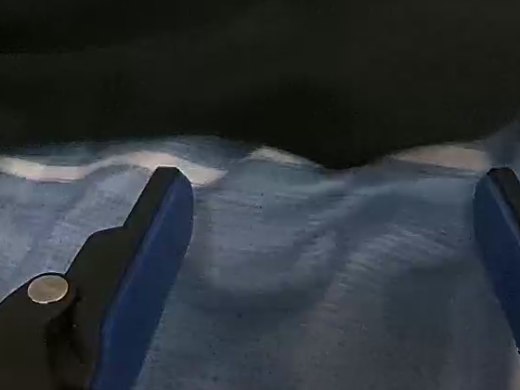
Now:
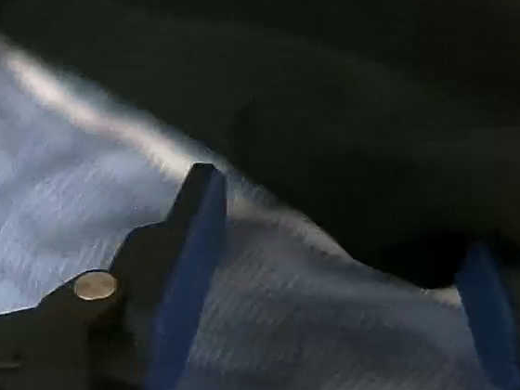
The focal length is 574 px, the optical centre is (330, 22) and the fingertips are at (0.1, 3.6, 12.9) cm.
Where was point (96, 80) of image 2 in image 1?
[72, 140]
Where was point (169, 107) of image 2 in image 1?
[127, 126]
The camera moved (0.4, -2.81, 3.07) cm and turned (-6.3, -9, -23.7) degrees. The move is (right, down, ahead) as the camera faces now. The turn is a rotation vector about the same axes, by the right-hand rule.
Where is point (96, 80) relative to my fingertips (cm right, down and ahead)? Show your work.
Same point in image 1: (72, 140)
Lens distortion: noticeable, but triangulation still works here
With the camera's turn undone = (72, 140) rotated by (6.3, 9, 23.7) degrees = (162, -16)
Disparity in y = -16 - 80 = -96 px
Pixels from centre = -16 - 22 = -38 px
Depth = (focal length * move down - pixels from centre * move ahead) / disparity = (574 * (-2.81) - (-38) * 3.07) / (-96) = (-1612.94 - (-116.66)) / (-96) = -1496.28 / (-96) = 15.6 cm
Right of the camera: about -6.7 cm
Down from the camera: about 1.7 cm
From the fingertips = (right, down, depth) - fingertips = (-6.7, 1.7, 15.6) - (0.1, 3.6, 12.9) = (-6.8, -1.9, 2.7) cm
Is that point where the fingertips would close? no
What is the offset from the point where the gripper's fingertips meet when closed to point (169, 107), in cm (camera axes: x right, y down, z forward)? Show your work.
Same point in image 1: (127, 126)
Lens distortion: noticeable, but triangulation still works here
With the camera's turn undone = (127, 126) rotated by (6.3, 9, 23.7) degrees = (212, -7)
Disparity in y = -7 - 107 = -114 px
Pixels from centre = -7 - 22 = -29 px
Depth = (focal length * move down - pixels from centre * move ahead) / disparity = (574 * (-2.81) - (-29) * 3.07) / (-114) = (-1612.94 - (-89.03)) / (-114) = -1523.91 / (-114) = 13.4 cm
Right of the camera: about -3.9 cm
Down from the camera: about 2.0 cm
From the fingertips = (right, down, depth) - fingertips = (-3.9, 2.0, 13.4) - (0.1, 3.6, 12.9) = (-4.0, -1.6, 0.5) cm
Is that point where the fingertips would close? maybe
